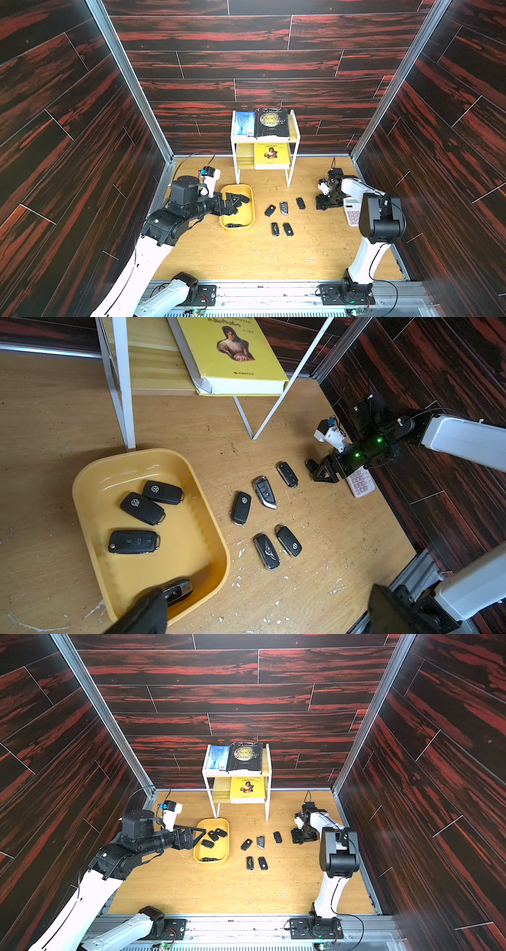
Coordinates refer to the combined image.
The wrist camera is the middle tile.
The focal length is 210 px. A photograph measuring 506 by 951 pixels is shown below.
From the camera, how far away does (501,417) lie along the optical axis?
48.6 cm

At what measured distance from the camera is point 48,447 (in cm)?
37.5

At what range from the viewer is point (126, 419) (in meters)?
0.334

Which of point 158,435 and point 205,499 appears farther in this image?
point 158,435

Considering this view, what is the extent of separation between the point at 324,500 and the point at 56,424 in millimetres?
606

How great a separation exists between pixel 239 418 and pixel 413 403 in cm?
54.5

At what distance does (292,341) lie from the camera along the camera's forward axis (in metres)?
0.697

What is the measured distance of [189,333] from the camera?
33.6 cm

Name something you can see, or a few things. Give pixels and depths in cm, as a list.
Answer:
- storage box [185,547]: 38.8 cm

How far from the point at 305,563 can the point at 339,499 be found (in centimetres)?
23.6

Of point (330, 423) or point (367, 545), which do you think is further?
point (367, 545)

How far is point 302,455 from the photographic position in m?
0.638

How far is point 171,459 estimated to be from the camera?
15.71 inches

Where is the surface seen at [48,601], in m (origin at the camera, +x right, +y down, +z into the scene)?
(-0.270, 0.156, 0.296)

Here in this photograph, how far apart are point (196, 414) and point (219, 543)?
313mm

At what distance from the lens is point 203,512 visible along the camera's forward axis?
381 millimetres

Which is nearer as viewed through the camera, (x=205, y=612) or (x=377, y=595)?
(x=377, y=595)

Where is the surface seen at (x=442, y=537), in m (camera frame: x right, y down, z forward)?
(0.598, 0.181, 0.625)
